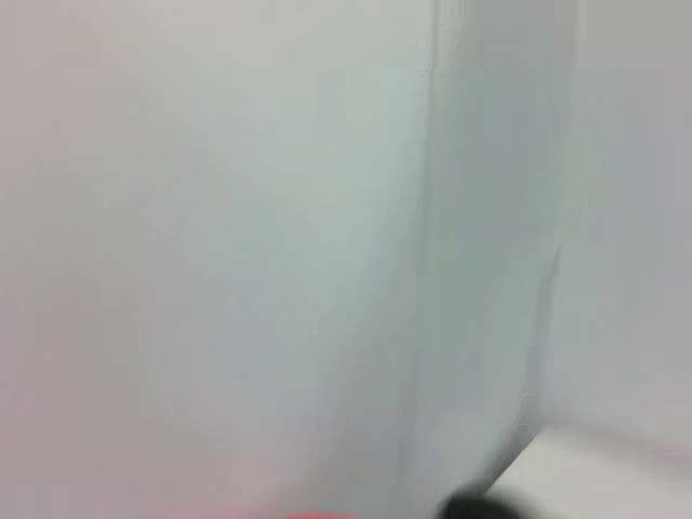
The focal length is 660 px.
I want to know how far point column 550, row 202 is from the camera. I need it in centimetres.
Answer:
75.2 cm
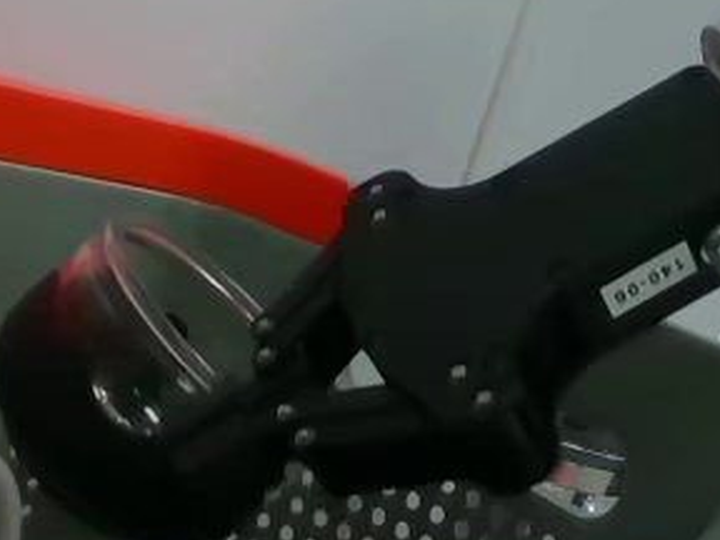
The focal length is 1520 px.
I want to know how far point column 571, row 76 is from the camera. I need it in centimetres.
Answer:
72.3 cm
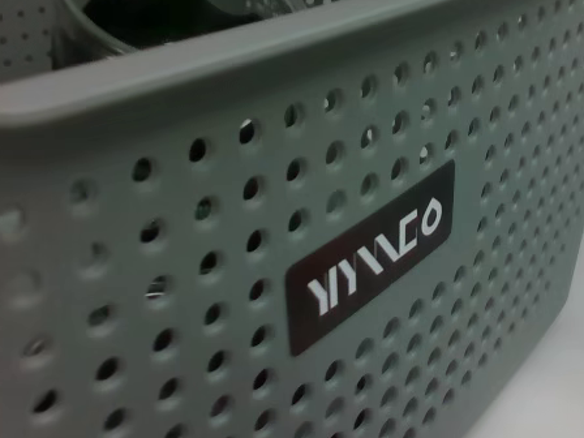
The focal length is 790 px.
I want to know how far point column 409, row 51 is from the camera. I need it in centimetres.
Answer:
15.4 cm
